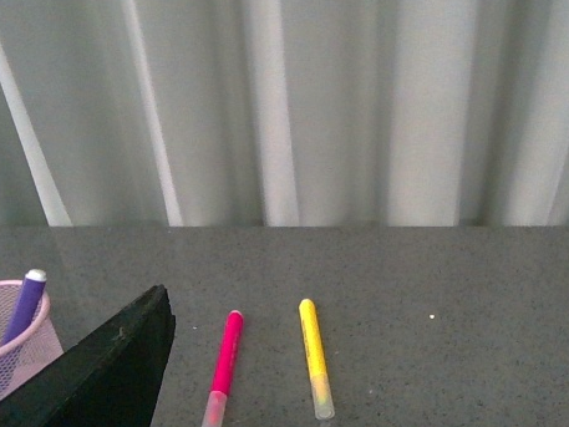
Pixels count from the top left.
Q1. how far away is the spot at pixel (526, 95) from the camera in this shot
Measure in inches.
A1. 22 in

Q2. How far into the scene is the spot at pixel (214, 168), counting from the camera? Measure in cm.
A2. 65 cm

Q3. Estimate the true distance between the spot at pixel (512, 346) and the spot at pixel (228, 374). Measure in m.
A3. 0.26 m

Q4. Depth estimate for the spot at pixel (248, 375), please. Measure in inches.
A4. 18 in

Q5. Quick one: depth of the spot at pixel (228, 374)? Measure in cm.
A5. 44 cm

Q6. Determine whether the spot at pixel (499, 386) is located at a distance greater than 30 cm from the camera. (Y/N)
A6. Y

